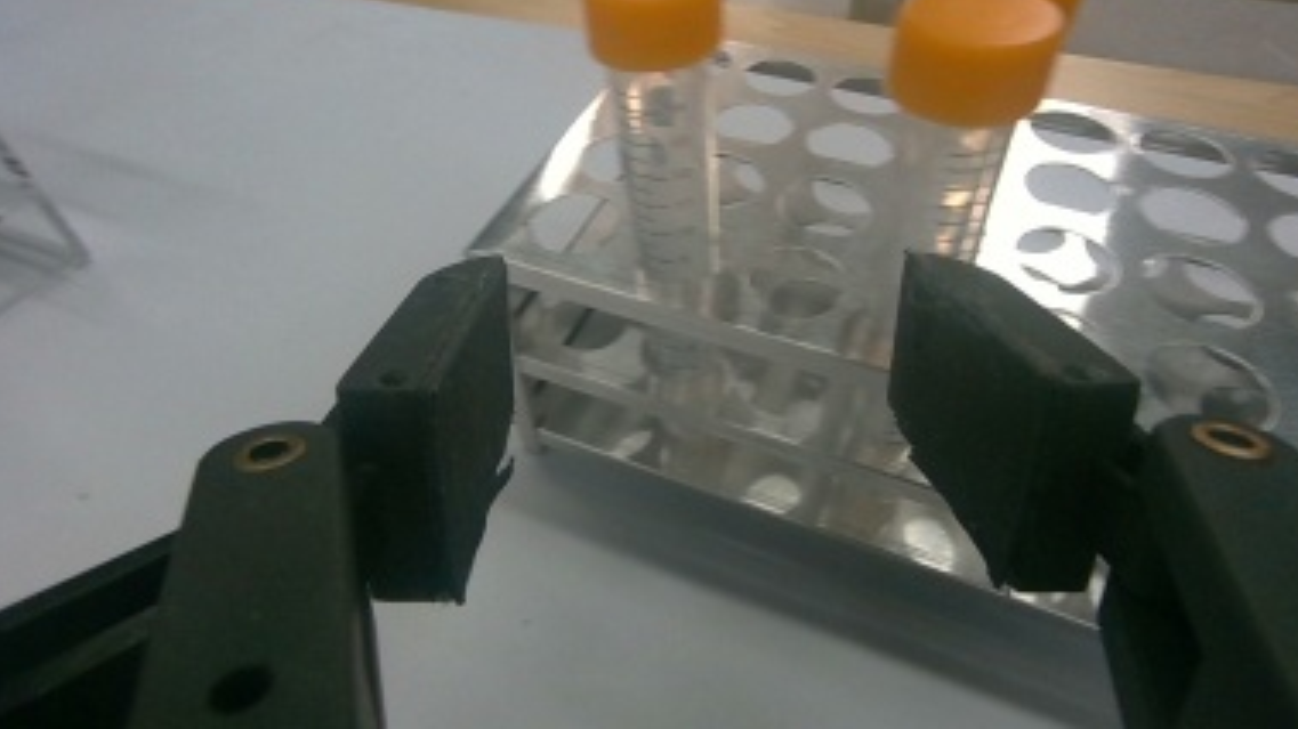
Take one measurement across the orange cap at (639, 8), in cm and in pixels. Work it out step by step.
Physical size ~ 1.9 cm
Endpoints: (587, 8), (720, 8)
Size in pixels = 720 - 587 = 133 px
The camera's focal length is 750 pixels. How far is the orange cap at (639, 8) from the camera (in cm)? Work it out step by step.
Depth = focal length * physical size / size in pixels = 750 * 1.9 / 133 = 10.7 cm
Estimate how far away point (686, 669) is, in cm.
16.2
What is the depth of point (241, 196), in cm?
28.5
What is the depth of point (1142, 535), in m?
0.070
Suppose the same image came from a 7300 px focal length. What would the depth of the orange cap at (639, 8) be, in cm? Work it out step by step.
Depth = focal length * physical size / size in pixels = 7300 * 1.9 / 133 = 104.3 cm
